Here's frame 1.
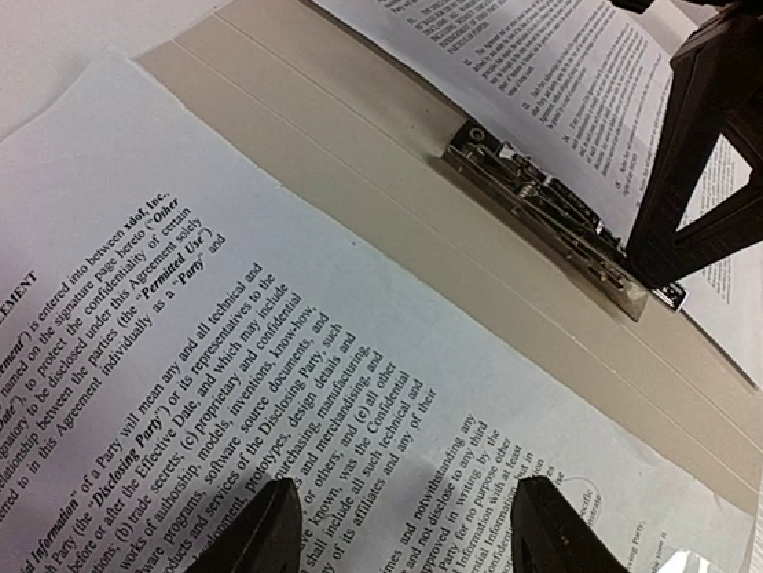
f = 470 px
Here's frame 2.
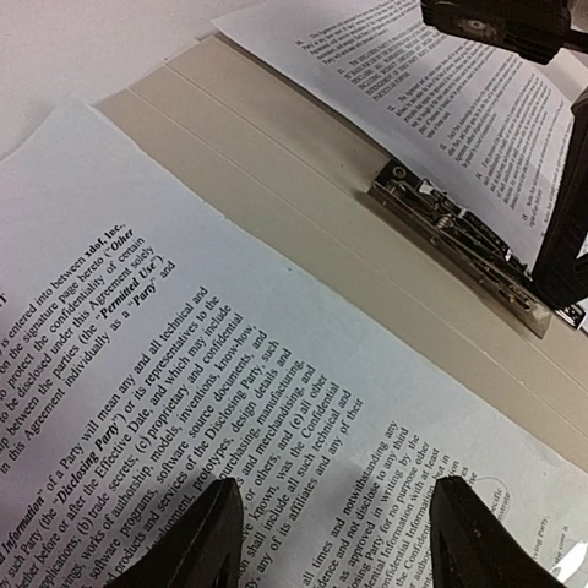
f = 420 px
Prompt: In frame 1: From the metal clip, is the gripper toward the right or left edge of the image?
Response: Left

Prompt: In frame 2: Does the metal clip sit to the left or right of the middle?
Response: Right

